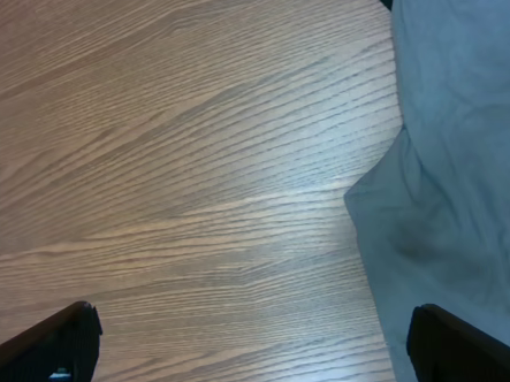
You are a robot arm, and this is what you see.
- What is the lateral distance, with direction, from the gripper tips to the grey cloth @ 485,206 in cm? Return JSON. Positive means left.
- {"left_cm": -19.5}
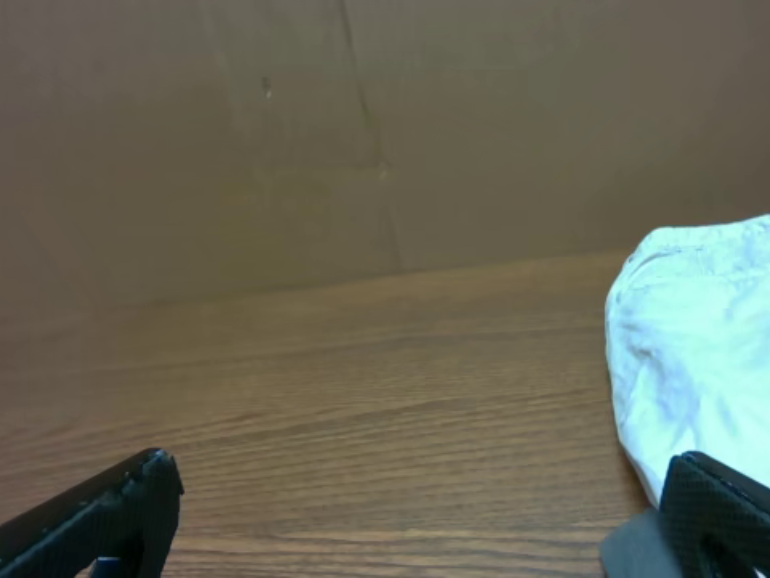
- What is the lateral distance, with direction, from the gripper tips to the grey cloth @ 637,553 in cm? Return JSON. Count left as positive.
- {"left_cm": -10.5}
